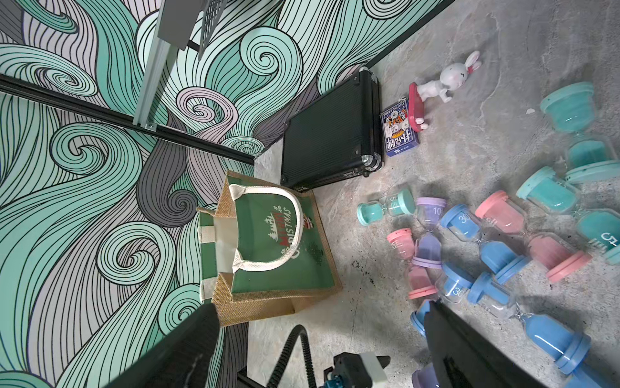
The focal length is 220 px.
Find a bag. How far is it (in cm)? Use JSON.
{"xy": [246, 288], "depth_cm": 35.6}
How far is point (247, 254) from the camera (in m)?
0.366
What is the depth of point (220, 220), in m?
0.519
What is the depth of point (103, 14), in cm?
44.2
